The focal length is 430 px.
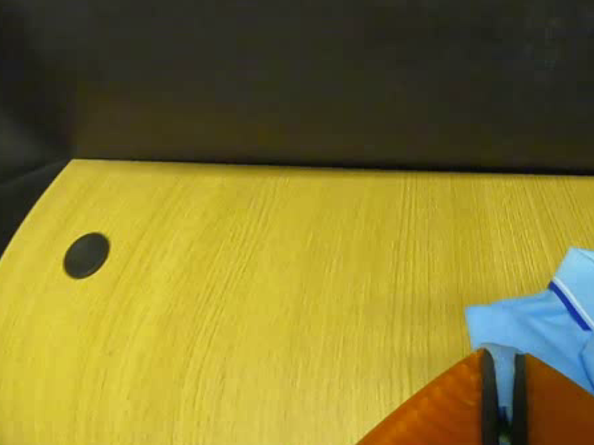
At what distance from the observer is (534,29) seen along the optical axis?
21.6 cm

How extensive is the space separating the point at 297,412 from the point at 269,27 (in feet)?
0.883

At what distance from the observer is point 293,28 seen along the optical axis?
0.879 feet

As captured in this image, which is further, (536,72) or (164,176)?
(164,176)

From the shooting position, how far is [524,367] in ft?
0.371

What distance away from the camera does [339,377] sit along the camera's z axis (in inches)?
8.99

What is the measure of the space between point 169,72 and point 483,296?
304 millimetres

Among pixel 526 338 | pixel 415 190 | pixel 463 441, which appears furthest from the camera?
pixel 415 190

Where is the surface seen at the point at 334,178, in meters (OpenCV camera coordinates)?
(0.031, -0.041, 0.358)

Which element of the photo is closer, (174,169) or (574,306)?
(574,306)

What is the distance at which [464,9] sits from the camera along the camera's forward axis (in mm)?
222

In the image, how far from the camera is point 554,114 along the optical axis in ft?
0.866

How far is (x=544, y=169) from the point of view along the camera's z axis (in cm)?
31.0

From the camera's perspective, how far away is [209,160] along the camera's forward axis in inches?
15.69

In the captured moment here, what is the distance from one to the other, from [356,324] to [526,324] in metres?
0.103

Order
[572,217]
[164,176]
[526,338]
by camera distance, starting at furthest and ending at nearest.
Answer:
[164,176]
[572,217]
[526,338]

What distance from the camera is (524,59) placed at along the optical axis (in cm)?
23.6

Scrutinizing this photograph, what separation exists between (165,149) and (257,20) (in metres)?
0.180

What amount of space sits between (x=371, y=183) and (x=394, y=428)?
269 millimetres

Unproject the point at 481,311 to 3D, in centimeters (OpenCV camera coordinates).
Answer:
(10.5, 6.3, 23.2)

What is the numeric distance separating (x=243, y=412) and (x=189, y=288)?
10.7cm

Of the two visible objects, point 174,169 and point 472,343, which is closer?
point 472,343

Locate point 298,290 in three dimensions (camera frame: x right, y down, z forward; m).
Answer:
(-0.001, 0.049, 0.280)
